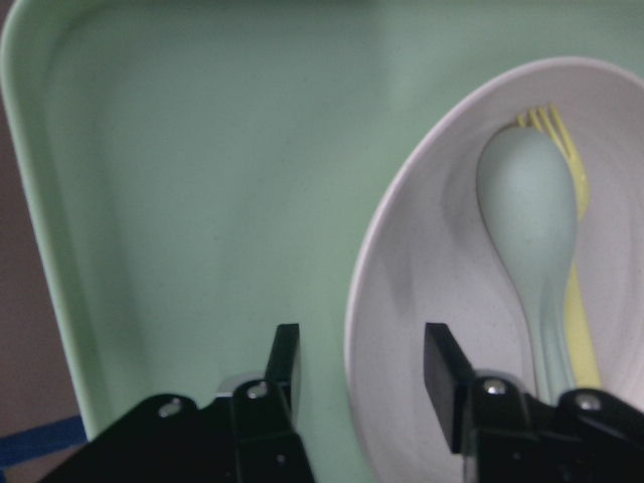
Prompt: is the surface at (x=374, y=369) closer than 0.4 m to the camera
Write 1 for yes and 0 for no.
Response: 1

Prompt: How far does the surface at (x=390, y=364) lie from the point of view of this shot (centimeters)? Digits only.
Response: 19.0

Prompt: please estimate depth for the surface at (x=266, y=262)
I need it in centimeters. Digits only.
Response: 17.0

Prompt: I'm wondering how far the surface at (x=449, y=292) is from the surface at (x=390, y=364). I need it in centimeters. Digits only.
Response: 3.9

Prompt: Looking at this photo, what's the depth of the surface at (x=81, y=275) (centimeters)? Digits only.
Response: 14.8

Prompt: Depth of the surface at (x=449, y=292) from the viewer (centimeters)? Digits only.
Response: 19.7

